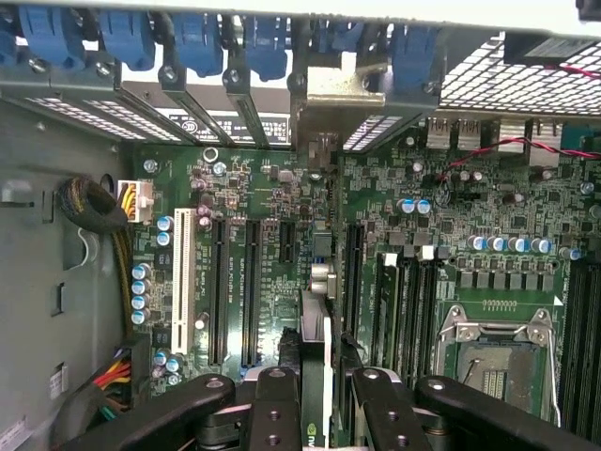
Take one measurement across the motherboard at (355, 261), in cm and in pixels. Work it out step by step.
Actual size ≈ 28.3 cm
Opposite edges: (135, 247), (586, 277)
Size in pixels = √((586 - 135)² + (277 - 247)²) = 452 px
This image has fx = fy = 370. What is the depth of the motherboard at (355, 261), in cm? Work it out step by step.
Distance from the camera = focal length × actual size / size in pixels = 370 × 28.3 / 452 = 23.2 cm
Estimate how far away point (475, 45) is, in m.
0.115
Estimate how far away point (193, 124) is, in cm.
17.0
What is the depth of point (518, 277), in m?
0.226
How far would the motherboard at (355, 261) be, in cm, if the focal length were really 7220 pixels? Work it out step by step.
Distance from the camera = focal length × actual size / size in pixels = 7220 × 28.3 / 452 = 452.0 cm
